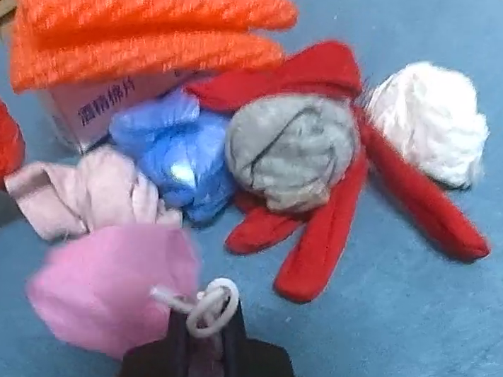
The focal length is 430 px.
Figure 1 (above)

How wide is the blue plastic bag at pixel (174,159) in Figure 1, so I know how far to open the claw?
54 mm
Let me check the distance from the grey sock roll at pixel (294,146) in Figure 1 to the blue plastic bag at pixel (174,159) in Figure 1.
48 mm
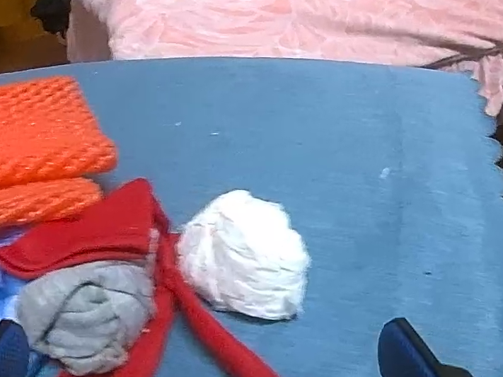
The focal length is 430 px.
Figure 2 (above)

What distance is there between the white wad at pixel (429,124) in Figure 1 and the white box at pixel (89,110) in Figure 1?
165 mm
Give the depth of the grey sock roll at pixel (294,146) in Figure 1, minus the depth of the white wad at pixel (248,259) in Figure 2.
-25 mm
